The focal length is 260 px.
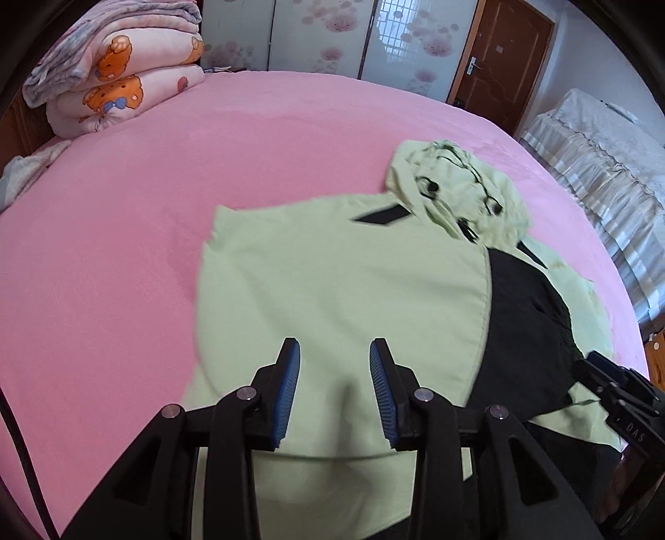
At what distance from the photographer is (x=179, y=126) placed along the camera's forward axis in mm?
428

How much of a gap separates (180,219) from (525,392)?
1.283ft

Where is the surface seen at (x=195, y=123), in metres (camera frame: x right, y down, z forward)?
(-0.304, -0.349, 0.436)

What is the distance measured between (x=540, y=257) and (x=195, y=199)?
475mm

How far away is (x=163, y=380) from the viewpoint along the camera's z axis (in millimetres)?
150

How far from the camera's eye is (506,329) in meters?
0.189

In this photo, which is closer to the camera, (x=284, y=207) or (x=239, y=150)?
(x=284, y=207)

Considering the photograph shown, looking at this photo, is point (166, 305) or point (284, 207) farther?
point (284, 207)

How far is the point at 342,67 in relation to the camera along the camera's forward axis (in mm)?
1368

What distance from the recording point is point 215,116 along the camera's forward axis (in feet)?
1.523

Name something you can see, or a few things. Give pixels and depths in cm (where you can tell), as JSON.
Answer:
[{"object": "pink fleece bed cover", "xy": [125, 249], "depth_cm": 21.3}, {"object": "white lace drape", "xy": [594, 154]}, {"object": "brown wooden door", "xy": [503, 62]}]

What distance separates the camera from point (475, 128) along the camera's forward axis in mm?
765

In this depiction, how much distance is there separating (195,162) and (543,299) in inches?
20.11

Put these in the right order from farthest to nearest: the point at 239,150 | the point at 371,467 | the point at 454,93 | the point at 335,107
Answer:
the point at 454,93
the point at 335,107
the point at 239,150
the point at 371,467

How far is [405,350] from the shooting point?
0.168 meters

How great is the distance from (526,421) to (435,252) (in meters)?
0.180

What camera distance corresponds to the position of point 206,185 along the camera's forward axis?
0.294 meters

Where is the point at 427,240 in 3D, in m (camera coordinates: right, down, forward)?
(0.094, -0.037, 0.234)
